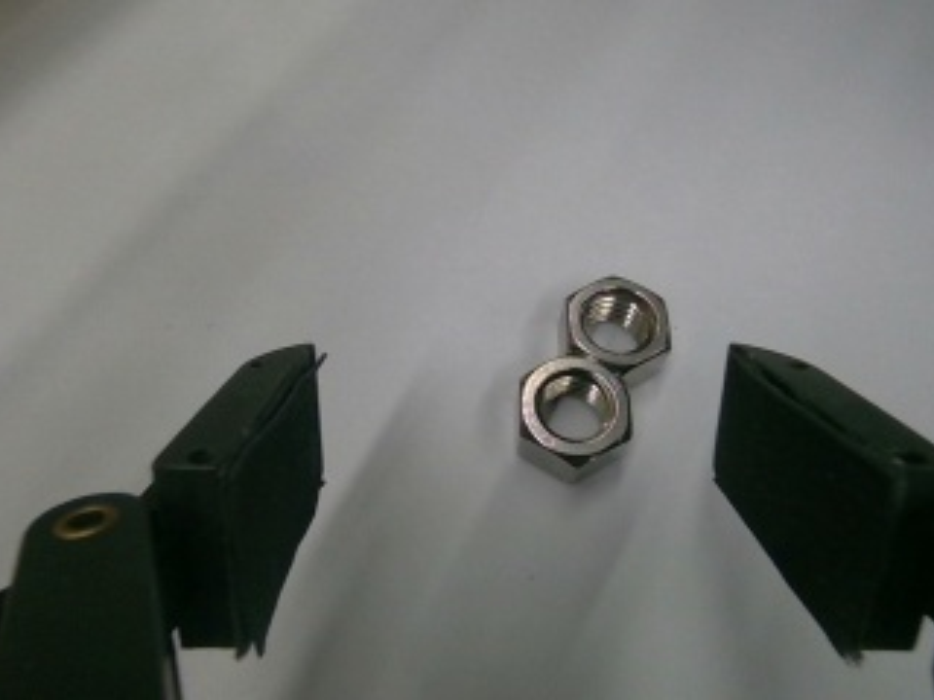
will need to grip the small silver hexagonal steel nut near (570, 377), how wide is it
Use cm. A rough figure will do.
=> My estimate is 2 centimeters.
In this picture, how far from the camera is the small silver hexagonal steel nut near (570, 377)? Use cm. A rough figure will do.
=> Looks like 12 centimeters.
